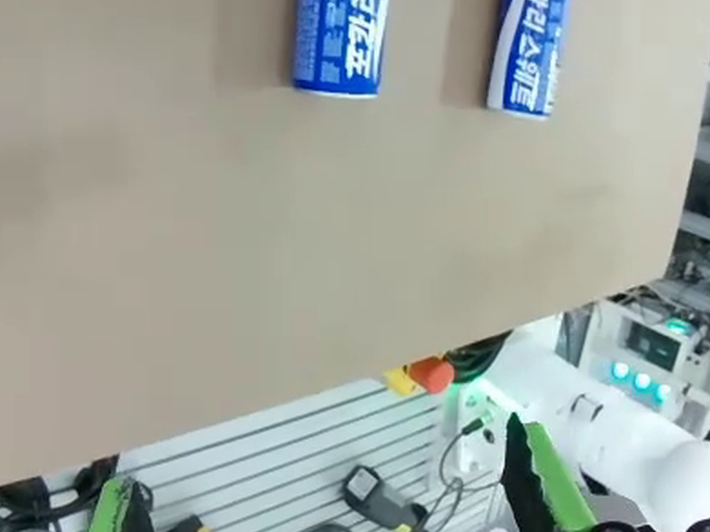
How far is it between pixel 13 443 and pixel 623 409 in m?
0.67

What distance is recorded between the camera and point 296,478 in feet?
2.38

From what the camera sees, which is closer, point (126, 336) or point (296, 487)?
point (126, 336)

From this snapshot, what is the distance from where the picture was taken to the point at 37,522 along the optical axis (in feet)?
1.55

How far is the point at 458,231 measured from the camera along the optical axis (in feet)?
1.74

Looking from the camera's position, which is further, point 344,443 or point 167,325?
point 344,443

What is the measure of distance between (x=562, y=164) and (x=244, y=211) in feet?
1.09

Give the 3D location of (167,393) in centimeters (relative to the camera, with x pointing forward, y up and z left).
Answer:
(40.7, -8.2, 12.0)

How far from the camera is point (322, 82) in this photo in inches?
14.31

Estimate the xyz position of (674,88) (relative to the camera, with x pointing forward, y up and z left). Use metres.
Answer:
(0.697, 0.209, -0.379)

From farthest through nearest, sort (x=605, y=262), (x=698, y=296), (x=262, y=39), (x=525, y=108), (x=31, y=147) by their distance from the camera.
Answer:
(x=698, y=296), (x=605, y=262), (x=525, y=108), (x=262, y=39), (x=31, y=147)

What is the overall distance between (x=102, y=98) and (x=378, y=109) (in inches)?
7.45

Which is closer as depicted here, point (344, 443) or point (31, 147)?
point (31, 147)

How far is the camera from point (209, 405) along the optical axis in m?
0.43

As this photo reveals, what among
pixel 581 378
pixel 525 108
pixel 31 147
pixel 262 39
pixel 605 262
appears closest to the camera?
pixel 31 147

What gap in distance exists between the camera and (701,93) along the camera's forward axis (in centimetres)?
75.7

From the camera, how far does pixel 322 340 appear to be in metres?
0.48

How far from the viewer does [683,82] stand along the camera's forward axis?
2.325 ft

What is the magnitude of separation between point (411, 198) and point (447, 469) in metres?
0.55

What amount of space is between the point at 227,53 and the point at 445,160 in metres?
0.20

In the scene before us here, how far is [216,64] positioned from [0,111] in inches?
4.85

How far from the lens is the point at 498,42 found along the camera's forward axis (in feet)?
1.59

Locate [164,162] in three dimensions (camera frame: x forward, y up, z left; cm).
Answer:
(35.5, 5.9, 10.6)
